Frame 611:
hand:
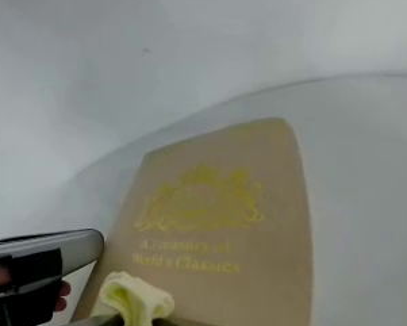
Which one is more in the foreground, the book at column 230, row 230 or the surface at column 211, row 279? surface at column 211, row 279
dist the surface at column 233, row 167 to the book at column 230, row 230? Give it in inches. 2.2
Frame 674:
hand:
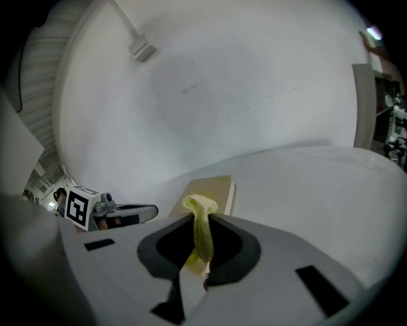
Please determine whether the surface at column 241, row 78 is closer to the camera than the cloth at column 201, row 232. no
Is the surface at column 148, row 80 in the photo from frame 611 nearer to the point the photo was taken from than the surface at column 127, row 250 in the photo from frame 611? no
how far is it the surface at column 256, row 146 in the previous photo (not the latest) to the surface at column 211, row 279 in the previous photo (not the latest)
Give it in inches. 4.2
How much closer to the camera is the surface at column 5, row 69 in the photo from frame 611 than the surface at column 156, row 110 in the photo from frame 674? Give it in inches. 3.9
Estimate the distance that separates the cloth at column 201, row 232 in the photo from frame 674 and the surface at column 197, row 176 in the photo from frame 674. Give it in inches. 13.0
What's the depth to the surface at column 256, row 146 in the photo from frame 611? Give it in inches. 6.7
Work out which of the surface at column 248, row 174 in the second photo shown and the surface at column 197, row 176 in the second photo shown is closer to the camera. surface at column 248, row 174 in the second photo shown
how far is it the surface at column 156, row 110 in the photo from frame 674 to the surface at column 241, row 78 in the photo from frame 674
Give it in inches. 13.3
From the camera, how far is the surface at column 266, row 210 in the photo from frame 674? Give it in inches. 6.6
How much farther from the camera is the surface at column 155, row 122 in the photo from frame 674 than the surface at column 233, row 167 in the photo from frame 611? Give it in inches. 8.2
